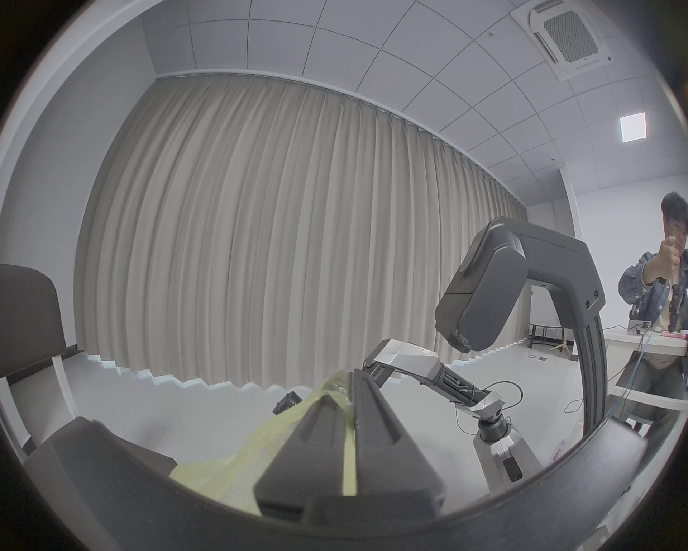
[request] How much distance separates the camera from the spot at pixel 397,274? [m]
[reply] 1.53
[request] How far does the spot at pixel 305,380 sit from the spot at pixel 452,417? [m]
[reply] 1.07
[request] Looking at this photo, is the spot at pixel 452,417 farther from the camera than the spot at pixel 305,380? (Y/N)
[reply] N
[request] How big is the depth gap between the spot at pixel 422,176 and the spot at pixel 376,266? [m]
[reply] 0.26
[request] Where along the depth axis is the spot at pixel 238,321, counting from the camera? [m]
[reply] 1.13
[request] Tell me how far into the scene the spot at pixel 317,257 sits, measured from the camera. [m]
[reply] 1.33
